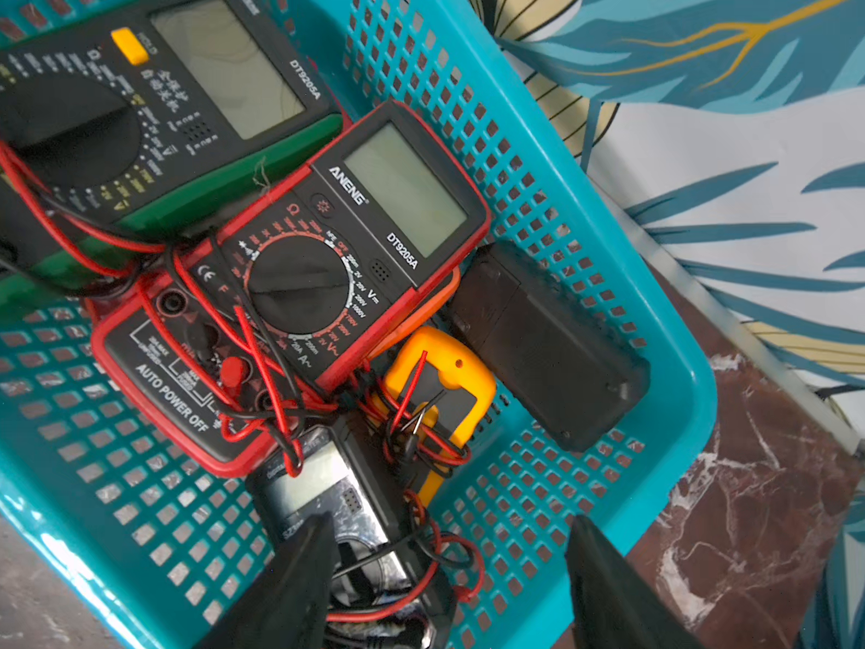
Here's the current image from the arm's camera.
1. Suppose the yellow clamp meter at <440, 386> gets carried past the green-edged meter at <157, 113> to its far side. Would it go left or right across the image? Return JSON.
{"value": "left"}
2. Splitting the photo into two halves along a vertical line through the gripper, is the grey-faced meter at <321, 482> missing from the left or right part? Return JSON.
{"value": "right"}
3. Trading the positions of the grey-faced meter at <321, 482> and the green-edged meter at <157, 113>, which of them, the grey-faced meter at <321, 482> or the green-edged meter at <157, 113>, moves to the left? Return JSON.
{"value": "the grey-faced meter"}
